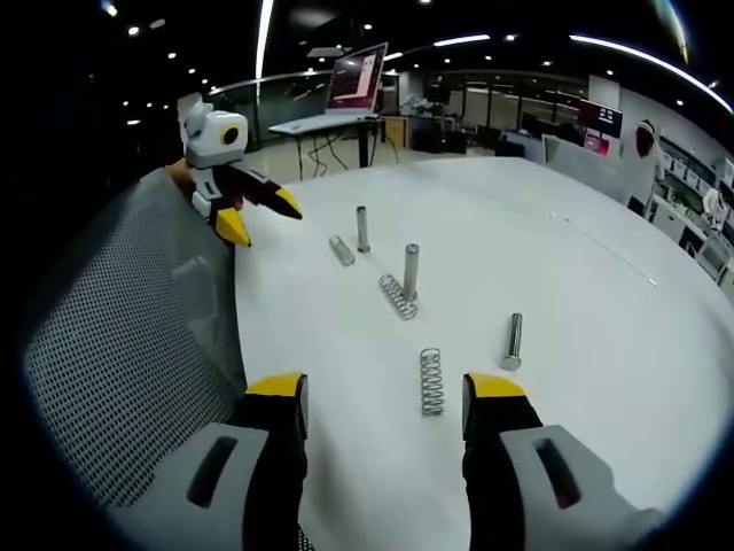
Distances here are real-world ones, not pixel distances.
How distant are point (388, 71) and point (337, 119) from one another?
561.2cm

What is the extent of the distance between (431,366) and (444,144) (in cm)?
486.3

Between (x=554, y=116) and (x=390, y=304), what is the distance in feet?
17.32

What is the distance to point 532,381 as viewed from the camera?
0.15 metres

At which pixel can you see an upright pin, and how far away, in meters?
(410, 272), 0.222 meters

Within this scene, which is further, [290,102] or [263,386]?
[290,102]

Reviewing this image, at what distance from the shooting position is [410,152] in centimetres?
413.4

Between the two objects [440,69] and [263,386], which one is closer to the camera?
[263,386]

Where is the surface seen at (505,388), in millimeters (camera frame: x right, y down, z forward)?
(53, 48, 80)

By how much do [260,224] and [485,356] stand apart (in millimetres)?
400

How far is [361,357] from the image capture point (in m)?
0.19

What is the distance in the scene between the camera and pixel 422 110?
398.5 cm

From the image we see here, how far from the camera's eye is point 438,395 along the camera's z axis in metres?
0.16

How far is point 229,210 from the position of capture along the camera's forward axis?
0.715 ft

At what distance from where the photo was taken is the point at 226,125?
0.21 meters

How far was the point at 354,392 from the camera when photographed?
16.3cm

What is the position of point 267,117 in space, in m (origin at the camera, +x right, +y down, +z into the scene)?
(-2.329, -3.346, 4.141)

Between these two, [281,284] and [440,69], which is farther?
[440,69]
